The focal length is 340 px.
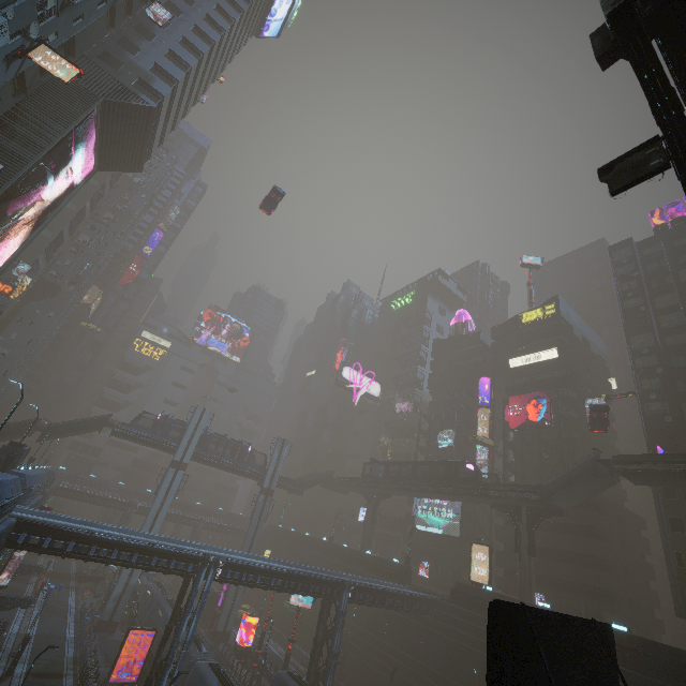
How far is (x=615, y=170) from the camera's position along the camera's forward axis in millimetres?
11242

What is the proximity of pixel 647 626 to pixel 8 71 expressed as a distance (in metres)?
76.9

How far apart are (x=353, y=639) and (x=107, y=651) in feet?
91.5

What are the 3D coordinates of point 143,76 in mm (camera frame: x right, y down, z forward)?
(-18568, -24741, 31859)

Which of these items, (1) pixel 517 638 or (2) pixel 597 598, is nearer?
(1) pixel 517 638

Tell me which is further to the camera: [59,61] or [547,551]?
[547,551]

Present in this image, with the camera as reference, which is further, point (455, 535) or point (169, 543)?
point (455, 535)

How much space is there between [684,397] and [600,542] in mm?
18775

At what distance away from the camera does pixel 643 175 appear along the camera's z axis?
10.4 metres

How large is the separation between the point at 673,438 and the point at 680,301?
18.0 meters

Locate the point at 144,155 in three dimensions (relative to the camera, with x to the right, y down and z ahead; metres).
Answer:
(-21.18, -19.92, 36.53)

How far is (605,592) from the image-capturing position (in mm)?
37375

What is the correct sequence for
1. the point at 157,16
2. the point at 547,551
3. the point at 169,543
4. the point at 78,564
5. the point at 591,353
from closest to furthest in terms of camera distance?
1. the point at 169,543
2. the point at 157,16
3. the point at 547,551
4. the point at 591,353
5. the point at 78,564

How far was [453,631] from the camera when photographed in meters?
35.3

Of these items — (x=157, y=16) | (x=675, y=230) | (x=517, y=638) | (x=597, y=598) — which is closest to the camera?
(x=517, y=638)

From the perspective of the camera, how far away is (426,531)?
181ft

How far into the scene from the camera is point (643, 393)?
4022 cm

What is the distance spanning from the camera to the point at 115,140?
3344cm

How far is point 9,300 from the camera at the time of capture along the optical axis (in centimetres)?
4912

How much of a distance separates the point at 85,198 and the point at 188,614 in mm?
60014

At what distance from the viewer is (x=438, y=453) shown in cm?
5891

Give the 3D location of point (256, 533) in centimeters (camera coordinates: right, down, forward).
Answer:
(-1290, 2845, 5128)

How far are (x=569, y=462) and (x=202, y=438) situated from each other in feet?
177
